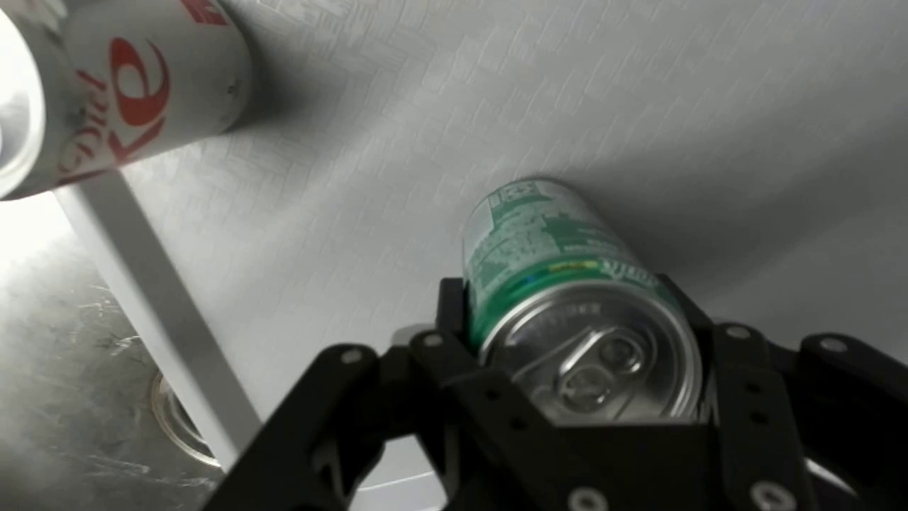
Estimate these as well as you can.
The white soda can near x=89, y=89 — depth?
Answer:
11 centimeters
